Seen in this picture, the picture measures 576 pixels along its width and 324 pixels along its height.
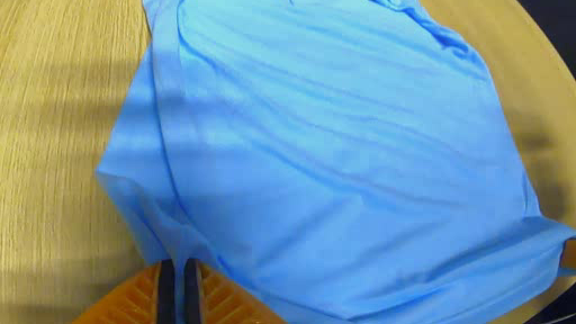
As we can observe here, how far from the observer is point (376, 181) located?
0.25 meters

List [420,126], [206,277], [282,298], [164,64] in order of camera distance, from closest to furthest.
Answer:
[206,277] → [282,298] → [164,64] → [420,126]

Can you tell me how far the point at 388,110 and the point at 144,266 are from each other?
8.83 inches

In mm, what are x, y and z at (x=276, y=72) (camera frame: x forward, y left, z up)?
(270, 7, 77)

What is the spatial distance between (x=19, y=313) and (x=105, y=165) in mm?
118

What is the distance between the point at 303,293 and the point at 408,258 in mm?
82

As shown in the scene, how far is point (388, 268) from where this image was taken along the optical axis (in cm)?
22.6

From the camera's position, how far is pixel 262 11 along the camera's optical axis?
0.30 metres

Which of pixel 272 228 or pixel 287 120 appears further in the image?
pixel 287 120

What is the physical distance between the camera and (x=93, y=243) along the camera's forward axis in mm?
179

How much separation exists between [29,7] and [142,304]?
308 mm

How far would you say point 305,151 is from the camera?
0.25m

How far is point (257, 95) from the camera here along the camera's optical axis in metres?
0.25

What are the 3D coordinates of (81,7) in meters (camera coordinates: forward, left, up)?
(0.251, 0.174, 0.157)

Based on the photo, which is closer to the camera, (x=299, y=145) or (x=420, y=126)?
(x=299, y=145)

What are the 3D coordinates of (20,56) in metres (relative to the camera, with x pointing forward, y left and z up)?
(0.211, 0.202, 0.093)

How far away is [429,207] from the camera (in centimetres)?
25.8

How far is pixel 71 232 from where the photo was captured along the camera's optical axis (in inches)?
6.94

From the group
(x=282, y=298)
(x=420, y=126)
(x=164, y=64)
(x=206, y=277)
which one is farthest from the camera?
(x=420, y=126)

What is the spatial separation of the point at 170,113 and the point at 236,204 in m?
0.08

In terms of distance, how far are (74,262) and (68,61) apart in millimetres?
170

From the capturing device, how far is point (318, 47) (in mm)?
300

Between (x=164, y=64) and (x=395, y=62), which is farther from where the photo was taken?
(x=395, y=62)
